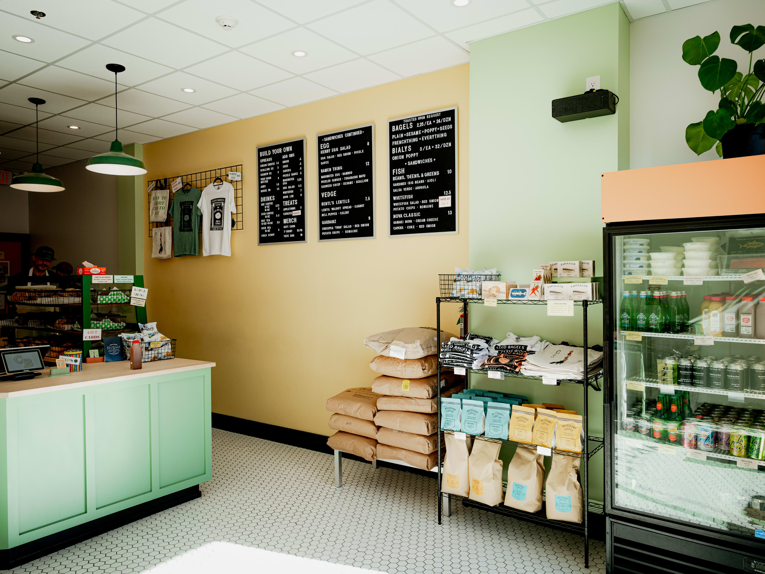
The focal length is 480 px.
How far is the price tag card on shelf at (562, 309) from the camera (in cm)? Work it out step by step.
Edge pixels: (547, 308), (573, 309)
Real size ≈ 15.2 cm
Size in the image = √((573 − 547)² + (309 − 308)²) = 26 px
Distance = focal length × real size / size in the image = 480 × 15.2 / 26 = 280.6 cm
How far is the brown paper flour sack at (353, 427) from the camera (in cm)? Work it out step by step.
Edge pixels: (329, 420), (377, 431)
Real size ≈ 39.2 cm
Size in the image = √((377 − 329)² + (431 − 420)²) = 49 px
Distance = focal length × real size / size in the image = 480 × 39.2 / 49 = 384.0 cm
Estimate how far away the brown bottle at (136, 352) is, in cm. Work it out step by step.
Edge pixels: (135, 339), (135, 369)
Real size ≈ 21.7 cm
Size in the image = 369 − 339 = 30 px
Distance = focal length × real size / size in the image = 480 × 21.7 / 30 = 347.2 cm
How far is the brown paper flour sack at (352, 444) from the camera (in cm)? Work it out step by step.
Edge pixels: (328, 439), (376, 451)
Real size ≈ 38.8 cm
Size in the image = √((376 − 328)² + (451 − 439)²) = 49 px
Distance = focal length × real size / size in the image = 480 × 38.8 / 49 = 380.1 cm
